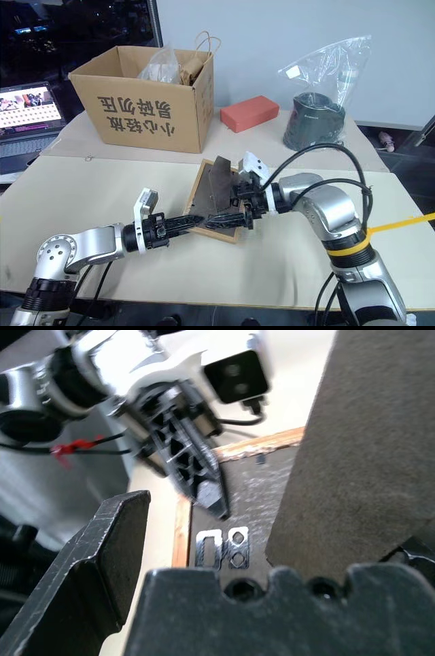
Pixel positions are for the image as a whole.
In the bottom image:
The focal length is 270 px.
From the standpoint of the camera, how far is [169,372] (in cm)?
16.8

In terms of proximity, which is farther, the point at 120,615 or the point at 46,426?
the point at 46,426

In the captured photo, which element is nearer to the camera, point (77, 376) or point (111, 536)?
point (111, 536)

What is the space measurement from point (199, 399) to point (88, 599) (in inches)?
5.35

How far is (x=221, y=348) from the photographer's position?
0.158 metres

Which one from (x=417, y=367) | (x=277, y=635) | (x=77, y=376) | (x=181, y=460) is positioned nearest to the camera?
(x=277, y=635)

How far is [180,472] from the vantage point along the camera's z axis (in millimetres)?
159

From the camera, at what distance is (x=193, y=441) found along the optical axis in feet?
0.525

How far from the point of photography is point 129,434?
17.5 cm

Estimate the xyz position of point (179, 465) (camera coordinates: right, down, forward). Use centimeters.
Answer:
(-2.0, -1.7, 15.9)

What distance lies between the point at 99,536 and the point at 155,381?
0.134m

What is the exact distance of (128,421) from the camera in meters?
0.171

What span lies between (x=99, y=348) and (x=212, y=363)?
0.115 meters

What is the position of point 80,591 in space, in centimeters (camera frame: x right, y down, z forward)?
(-3.0, 2.3, 6.0)

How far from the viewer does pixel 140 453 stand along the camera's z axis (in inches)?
6.58

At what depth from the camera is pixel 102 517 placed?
0.240 ft

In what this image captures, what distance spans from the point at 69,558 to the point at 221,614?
4.1 centimetres
